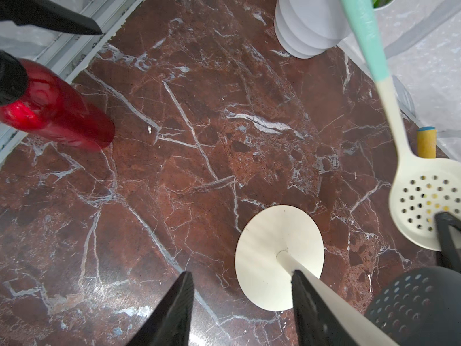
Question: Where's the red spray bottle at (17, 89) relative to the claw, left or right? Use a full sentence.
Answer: The red spray bottle at (17, 89) lies to the gripper's left.

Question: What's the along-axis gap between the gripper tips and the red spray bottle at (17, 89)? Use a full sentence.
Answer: Along where the gripper points, the separation between its tips and the red spray bottle at (17, 89) is 0.066 metres.

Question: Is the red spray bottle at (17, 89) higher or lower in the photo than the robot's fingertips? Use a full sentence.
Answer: In the photo, the red spray bottle at (17, 89) appears higher than the robot's fingertips.

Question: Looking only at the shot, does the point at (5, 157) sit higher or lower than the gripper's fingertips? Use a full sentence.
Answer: In the shot, the point at (5, 157) appears higher than the gripper's fingertips.

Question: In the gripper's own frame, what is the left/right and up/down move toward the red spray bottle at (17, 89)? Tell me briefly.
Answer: You'd move 0.139 metres left and 0.077 metres up.

